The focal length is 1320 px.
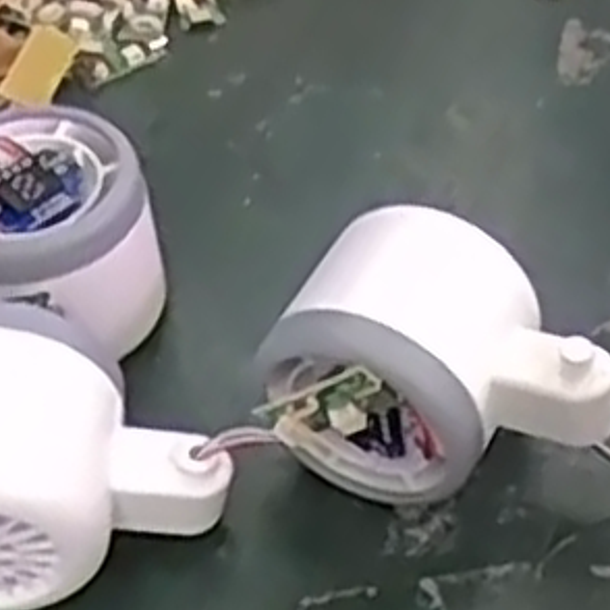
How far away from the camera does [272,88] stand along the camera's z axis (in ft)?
1.500

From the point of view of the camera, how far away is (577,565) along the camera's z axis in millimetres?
319

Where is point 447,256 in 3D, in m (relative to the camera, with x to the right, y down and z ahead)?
(0.035, -0.012, 0.324)

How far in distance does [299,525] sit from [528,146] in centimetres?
15.5

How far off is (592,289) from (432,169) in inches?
2.82

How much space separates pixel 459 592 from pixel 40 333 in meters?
0.118

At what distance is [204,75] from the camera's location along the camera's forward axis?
462 millimetres

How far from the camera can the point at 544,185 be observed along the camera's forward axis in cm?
40.0

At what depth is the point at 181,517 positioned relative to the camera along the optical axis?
32.2cm

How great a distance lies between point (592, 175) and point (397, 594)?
157 mm

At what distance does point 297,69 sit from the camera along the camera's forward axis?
461 millimetres

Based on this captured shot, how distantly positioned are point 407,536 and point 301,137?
157mm

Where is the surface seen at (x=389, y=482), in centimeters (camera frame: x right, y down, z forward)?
(2.1, 4.5, 33.0)

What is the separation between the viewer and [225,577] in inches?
12.92

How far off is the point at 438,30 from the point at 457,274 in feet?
0.560

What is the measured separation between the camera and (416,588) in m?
0.320

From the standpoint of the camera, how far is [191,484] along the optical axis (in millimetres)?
317

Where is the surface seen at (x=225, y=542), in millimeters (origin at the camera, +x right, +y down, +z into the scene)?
(-20, 60, 333)
